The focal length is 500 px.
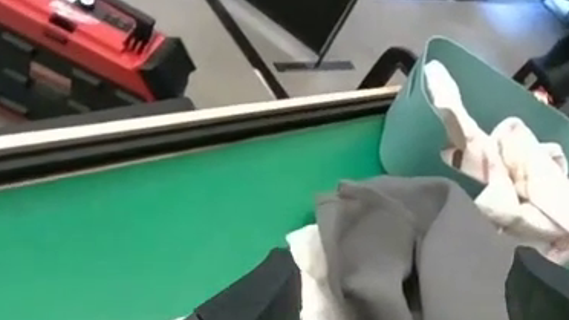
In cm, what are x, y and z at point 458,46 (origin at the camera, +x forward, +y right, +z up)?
(59.8, 21.6, 14.1)

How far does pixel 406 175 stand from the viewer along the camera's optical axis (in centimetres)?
55.9

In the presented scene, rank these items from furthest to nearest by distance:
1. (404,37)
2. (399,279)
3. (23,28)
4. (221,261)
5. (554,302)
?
(404,37) > (23,28) > (221,261) > (399,279) > (554,302)

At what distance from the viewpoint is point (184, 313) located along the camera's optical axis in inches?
14.97

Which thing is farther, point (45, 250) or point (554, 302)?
point (45, 250)

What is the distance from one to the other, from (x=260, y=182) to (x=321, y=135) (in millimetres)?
120

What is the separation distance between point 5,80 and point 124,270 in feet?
3.54

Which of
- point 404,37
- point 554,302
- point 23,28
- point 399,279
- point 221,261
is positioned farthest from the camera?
point 404,37

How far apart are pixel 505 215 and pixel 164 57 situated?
0.93 m

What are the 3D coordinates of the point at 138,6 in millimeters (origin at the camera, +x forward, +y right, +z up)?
(1898, -513, 546)

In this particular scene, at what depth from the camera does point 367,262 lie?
348 mm

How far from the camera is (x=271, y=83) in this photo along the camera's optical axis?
1931mm

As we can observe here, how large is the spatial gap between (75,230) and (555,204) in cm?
45.4

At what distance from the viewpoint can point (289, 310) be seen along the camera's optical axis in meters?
0.09

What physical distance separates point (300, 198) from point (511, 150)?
22.7cm

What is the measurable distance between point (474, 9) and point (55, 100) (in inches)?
118.23

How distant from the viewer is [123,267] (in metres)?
0.39

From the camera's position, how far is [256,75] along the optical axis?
192.1 cm

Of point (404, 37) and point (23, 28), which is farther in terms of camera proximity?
point (404, 37)

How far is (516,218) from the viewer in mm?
474

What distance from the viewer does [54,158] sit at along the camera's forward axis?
1.347ft

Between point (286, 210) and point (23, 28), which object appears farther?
point (23, 28)

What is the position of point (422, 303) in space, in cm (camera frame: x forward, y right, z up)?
(32.8, 9.6, -10.0)
